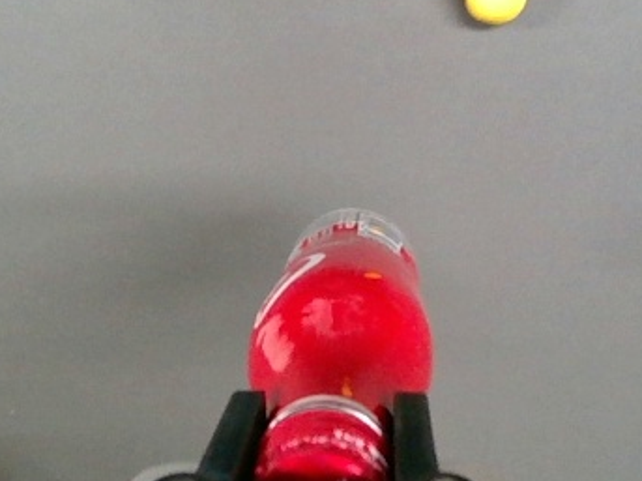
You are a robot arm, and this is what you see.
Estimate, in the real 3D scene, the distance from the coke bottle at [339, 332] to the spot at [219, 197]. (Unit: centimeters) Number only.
41.9
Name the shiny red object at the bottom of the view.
A bottle.
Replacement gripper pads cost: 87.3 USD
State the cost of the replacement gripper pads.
87.3 USD
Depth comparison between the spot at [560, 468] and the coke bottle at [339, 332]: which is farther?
spot at [560, 468]
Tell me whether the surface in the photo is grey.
Yes, it is.
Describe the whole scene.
A shiny red bottle with white markings sits between the dark fingers of a gripper, over a plain grey surface. A small yellow rounded object is partly visible at the top edge, and a bit of something pale shows at the bottom edge.
